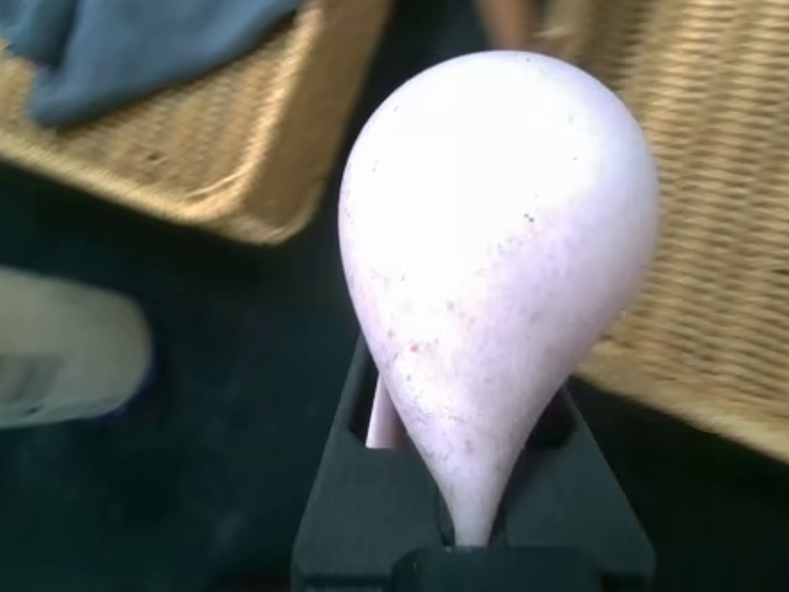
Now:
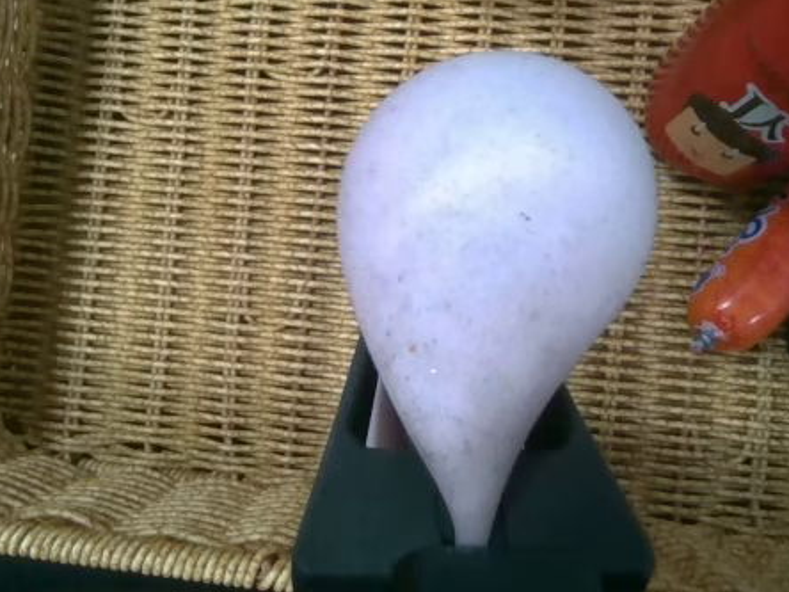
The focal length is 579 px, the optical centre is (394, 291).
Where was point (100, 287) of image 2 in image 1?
hidden
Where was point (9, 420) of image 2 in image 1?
hidden
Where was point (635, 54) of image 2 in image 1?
out of view
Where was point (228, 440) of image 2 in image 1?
[694, 358]
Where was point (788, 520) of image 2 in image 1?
out of view
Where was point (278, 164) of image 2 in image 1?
out of view
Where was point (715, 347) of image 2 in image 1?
out of view
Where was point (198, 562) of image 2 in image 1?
[782, 440]
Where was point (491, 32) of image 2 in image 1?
out of view
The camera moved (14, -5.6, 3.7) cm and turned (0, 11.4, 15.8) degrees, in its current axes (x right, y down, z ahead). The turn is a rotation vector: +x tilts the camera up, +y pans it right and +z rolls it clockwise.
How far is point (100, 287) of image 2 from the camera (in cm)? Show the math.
Same point in image 1: hidden, so can't triangulate
Depth ≈ 22.4 cm
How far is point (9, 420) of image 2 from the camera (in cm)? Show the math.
Same point in image 1: hidden, so can't triangulate
Depth ≈ 22.1 cm
